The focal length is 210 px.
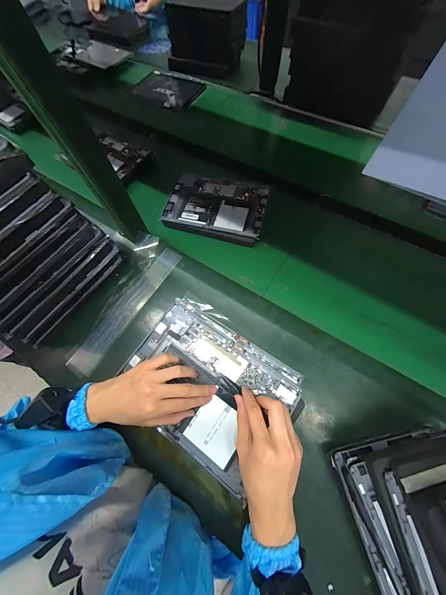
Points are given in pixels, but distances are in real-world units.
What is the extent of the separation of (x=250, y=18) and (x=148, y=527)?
1.425 metres

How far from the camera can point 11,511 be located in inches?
6.44

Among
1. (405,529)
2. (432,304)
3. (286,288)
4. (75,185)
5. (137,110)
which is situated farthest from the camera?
(137,110)

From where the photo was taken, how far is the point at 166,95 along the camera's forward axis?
795 millimetres

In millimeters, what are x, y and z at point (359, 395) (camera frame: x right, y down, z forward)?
(248, 178, 375)

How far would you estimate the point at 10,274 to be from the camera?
1.058 feet

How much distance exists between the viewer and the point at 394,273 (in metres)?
0.658

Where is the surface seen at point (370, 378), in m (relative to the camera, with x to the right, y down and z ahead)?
(0.278, 0.152, 0.389)

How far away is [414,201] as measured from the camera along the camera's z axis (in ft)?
1.807

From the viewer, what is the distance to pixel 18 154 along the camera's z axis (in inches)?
10.60

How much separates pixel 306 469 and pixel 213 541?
211mm

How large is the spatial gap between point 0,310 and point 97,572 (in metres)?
0.377

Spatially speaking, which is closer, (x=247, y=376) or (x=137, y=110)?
(x=247, y=376)

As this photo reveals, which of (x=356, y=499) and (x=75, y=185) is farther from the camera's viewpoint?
(x=75, y=185)

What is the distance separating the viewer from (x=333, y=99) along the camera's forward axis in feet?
2.324

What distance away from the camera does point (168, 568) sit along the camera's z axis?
0.732 ft

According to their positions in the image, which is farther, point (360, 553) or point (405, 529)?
point (360, 553)

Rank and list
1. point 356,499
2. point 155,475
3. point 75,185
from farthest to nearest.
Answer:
point 75,185 > point 155,475 > point 356,499

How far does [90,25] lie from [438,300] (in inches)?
81.26

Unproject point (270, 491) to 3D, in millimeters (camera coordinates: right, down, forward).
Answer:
(56, 227, 242)

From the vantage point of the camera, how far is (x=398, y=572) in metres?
0.266

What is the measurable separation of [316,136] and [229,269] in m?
0.590

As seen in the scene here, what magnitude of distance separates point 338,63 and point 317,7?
14.3cm
